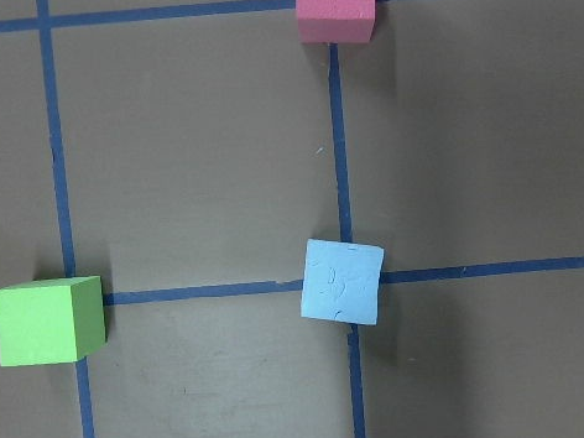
Across, is the pale blue block bigger than 46 millimeters? Answer yes or no.
Yes.
Say the depth of the pale blue block. In mm, please. Use a full sentence.
The distance from the camera to the pale blue block is 456 millimeters.
